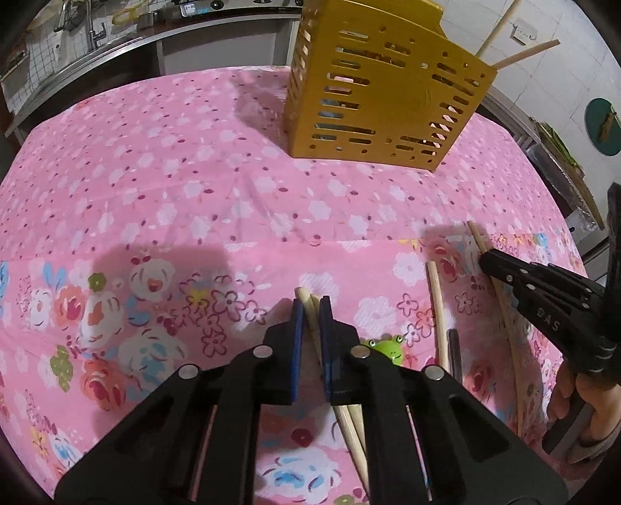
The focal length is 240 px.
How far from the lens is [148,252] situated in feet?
0.403

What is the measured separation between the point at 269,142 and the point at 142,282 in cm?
14.4

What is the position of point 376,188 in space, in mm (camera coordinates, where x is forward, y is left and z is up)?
(181, -53, 47)

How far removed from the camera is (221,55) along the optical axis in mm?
695

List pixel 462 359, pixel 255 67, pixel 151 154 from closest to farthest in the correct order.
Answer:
pixel 462 359 → pixel 151 154 → pixel 255 67

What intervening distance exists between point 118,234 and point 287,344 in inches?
5.31

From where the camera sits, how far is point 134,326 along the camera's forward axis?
0.102 metres

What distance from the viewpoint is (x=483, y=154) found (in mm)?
275

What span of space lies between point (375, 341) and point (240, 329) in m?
0.075

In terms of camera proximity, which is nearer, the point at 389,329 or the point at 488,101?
the point at 389,329

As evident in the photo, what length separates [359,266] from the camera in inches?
5.76

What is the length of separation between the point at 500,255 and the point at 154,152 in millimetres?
301

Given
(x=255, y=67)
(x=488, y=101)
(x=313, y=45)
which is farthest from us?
(x=488, y=101)

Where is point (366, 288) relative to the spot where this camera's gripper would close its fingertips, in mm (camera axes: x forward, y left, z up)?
(10, -34, 10)

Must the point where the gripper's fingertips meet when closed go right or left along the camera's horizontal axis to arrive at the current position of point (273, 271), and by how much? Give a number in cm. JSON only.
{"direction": "left", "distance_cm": 2.1}

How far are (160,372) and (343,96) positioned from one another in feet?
0.657

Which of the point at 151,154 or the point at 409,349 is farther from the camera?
the point at 151,154

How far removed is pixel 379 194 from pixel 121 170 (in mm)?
214

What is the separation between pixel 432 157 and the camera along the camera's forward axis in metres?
0.200

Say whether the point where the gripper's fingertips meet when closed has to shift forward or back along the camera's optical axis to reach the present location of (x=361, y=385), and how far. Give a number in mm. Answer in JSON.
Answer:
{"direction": "back", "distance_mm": 68}

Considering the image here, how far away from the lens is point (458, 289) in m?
0.154

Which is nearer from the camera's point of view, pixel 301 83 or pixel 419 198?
pixel 301 83

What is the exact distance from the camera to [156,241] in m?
0.127

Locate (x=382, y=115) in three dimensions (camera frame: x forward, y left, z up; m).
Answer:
(0.154, -0.054, 0.099)

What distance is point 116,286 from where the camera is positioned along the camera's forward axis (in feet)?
0.354

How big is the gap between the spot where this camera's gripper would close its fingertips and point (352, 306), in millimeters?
25

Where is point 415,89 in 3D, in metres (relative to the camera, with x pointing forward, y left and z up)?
(0.133, -0.076, 0.114)
